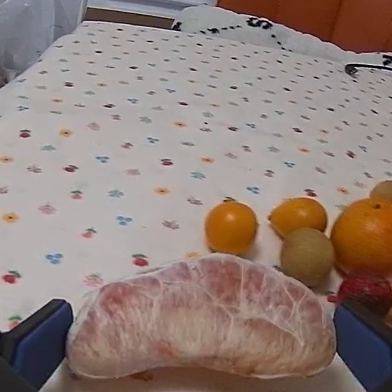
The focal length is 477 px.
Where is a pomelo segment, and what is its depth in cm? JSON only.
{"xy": [205, 331], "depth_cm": 13.7}
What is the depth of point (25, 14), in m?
1.363
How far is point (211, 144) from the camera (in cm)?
30.7
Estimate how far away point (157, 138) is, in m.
0.301
